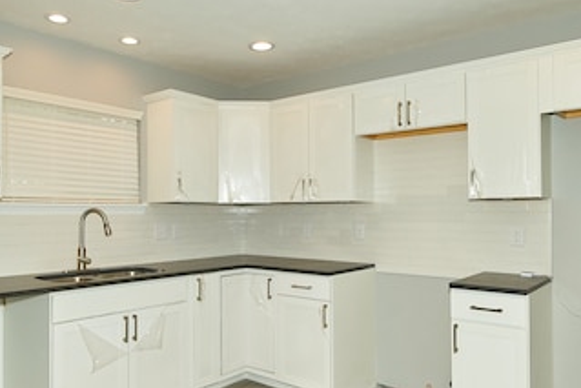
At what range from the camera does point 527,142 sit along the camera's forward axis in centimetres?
307

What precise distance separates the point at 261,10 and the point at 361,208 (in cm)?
176

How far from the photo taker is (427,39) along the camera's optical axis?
12.1 ft

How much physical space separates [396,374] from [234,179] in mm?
1988

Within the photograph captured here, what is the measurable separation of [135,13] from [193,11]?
35 centimetres

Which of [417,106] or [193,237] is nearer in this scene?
[417,106]

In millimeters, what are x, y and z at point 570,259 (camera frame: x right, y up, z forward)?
(1683, -404, 3178)

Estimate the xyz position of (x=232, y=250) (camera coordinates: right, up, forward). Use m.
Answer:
(-0.56, -0.54, 4.80)

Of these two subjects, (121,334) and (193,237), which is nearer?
(121,334)

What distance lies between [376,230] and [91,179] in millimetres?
2187

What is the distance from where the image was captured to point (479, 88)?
3.24m

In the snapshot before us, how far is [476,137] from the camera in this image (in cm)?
323

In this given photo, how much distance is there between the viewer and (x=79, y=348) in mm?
2812

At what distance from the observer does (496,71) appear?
10.5 feet

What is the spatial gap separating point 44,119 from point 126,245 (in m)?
1.08

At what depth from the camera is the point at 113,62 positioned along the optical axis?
12.5 feet

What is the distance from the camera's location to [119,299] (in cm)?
303

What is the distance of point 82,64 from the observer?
361 cm

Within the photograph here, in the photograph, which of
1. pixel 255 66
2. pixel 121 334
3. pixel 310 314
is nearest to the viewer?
pixel 121 334

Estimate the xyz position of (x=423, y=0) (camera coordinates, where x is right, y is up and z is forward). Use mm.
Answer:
(741, 1082, 3019)

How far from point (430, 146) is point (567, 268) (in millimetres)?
1203

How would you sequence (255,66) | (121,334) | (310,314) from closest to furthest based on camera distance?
(121,334), (310,314), (255,66)

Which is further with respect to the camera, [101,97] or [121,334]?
[101,97]
